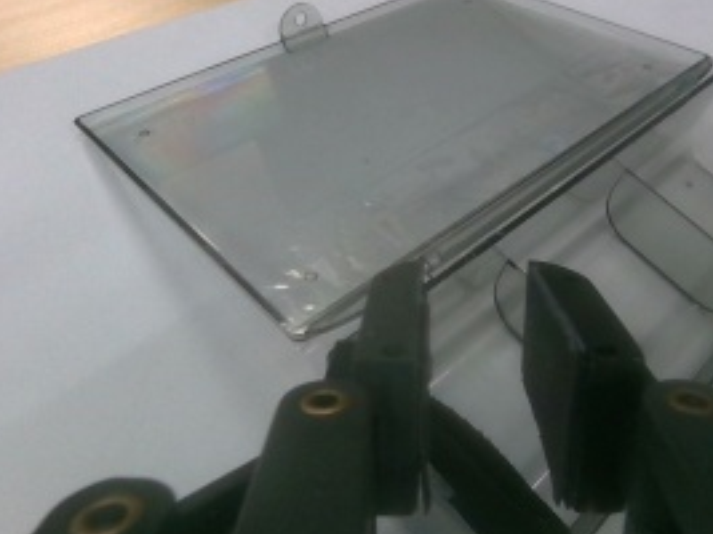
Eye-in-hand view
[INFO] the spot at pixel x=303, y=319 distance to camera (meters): 0.12
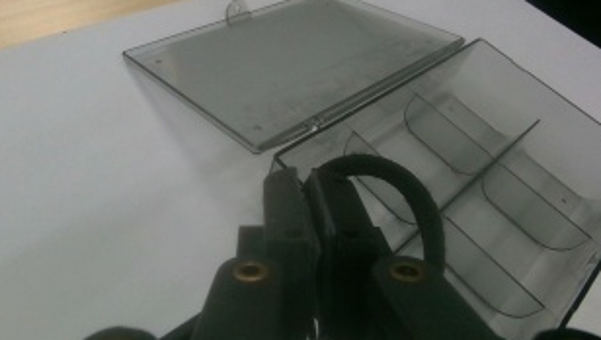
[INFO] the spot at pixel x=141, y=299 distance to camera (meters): 0.17
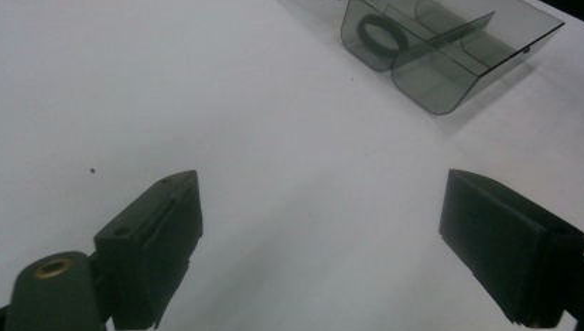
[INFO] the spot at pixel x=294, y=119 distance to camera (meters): 0.21
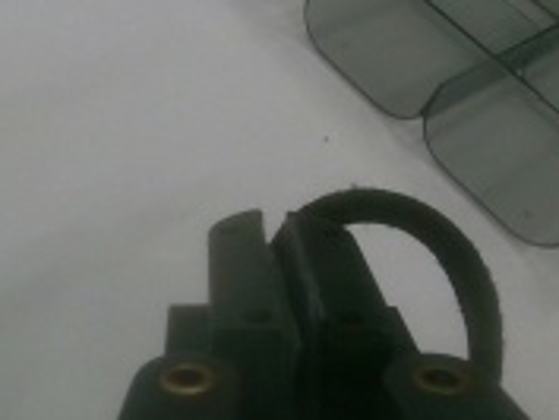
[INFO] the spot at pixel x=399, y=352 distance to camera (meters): 0.08
